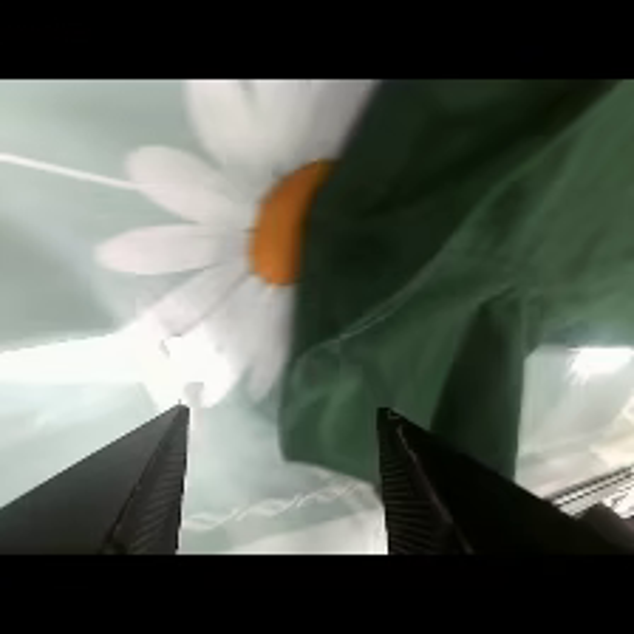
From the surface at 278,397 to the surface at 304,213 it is 2.9 inches.
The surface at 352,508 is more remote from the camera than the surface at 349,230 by 4.5 inches.
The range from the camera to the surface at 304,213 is 7.9 inches.
